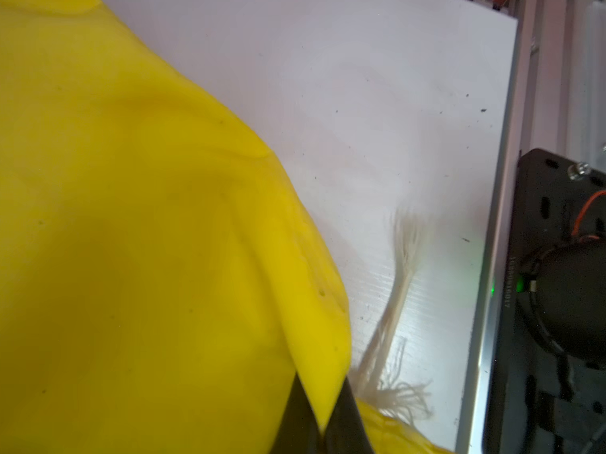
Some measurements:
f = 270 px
(1) For the surface at <80, 162> and the surface at <304, 72>, whose distance to the camera is larger? Reply in plain English.
Solution: The surface at <304, 72> is deeper.
(2) What's the distance to the surface at <498, 122> from the camera position? Roughly is fine. Reply in plain English.
Solution: 0.20 m.
(3) So how far away from us is the surface at <579, 193> in this picture? Roughly is fine. Reply in plain English.
Solution: It's about 0.17 m away.
(4) Need depth of the surface at <303, 94> from the camera. Roughly is fine. Reply in plain English.
Solution: About 0.20 m.
(5) How much farther from the viewer is the surface at <45, 191> than the surface at <295, 414>? Roughly is fine. Reply in plain English.
Solution: My estimate is 0.08 m.
(6) In the actual world, the surface at <303, 94> is how far from the surface at <498, 122>? Roughly is fine. Reply in plain English.
Solution: Estimated: 0.15 m.
